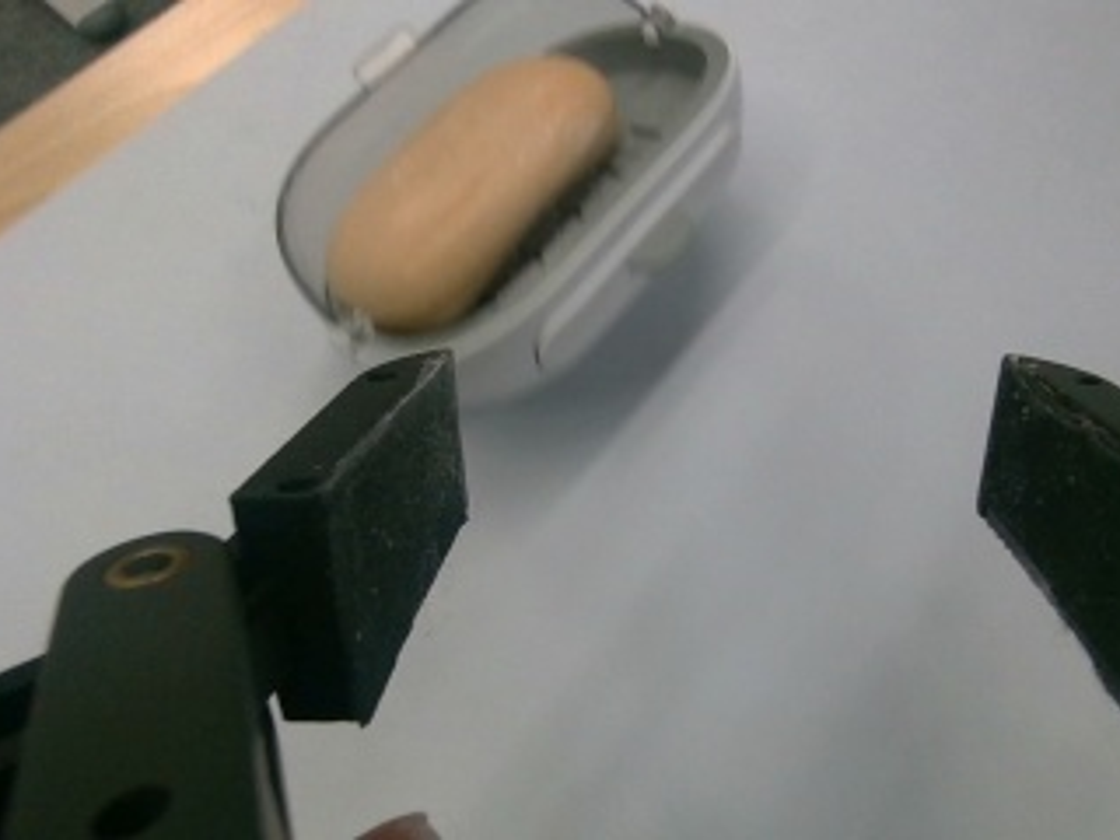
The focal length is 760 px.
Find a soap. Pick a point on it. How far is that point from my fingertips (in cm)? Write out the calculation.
Where the fingertips would meet: at (709, 387), depth ≈ 10.8 cm
Soap: at (470, 190), depth ≈ 18.1 cm
Forward = object depth − fingertip depth = 18.1 − 10.8 = 7.3 cm
Right of the fingertips ≈ -5.4 cm
Down from the fingertips ≈ -5.0 cm
Distance = √(forward² + right² + down²) = √(7.3² + (-5.4)² + (-5.0)²) = 10.4 cm
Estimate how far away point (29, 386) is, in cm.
22.9
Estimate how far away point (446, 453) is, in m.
0.102
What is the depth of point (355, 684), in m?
0.076
